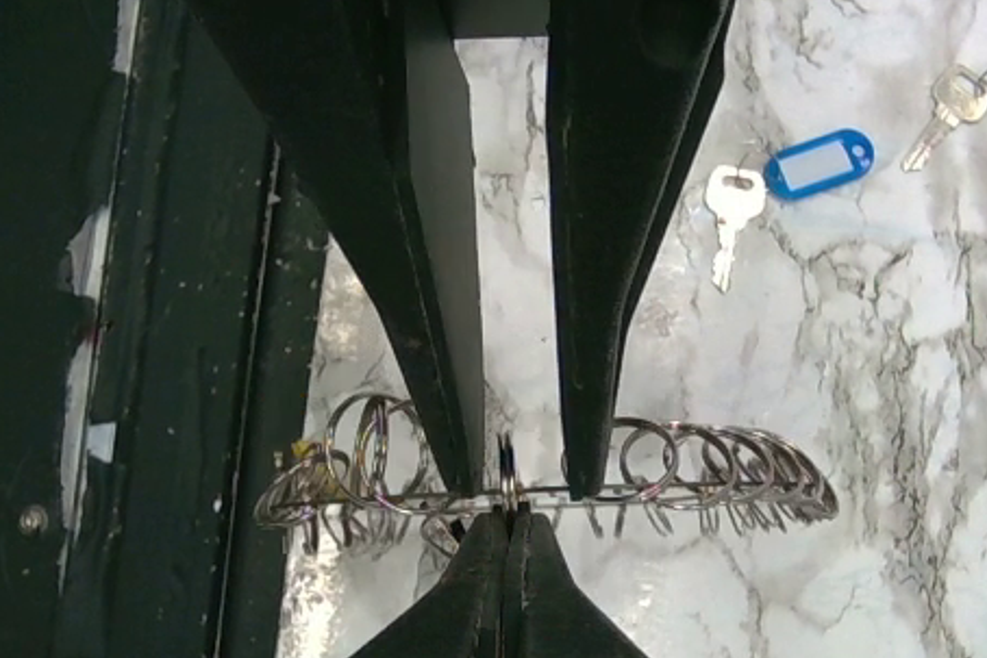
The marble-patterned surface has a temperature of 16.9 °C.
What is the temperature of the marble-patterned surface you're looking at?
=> The marble-patterned surface is at 16.9 °C.
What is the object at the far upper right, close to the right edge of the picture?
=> A metal key
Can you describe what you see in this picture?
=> Black gripper fingers are at a large wire ring strung with smaller metal rings, on a white marble-patterned surface with keys and a blue tag nearby and a dark green surface on the left.
Give me the width of the blue tag at pixel 816,163, please.
=> Approximately 2 cm.
